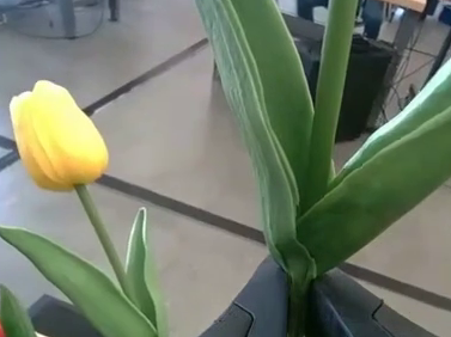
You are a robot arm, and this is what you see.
Prompt: For someone standing behind the camera and looking the same way, is the green tulip leaf near 142,287 to their left or right?
Options: left | right
Response: left

Prompt: The arm must reach the yellow tulip near 60,144, starting from the green tulip leaf near 142,287; which direction across the image is that, left or right?
Options: left | right
Response: left

Prompt: Which is safer from a crop that removes the bottom part of the photo, the yellow tulip near 60,144 or the green tulip leaf near 142,287?
Options: the green tulip leaf | the yellow tulip
Response: the yellow tulip

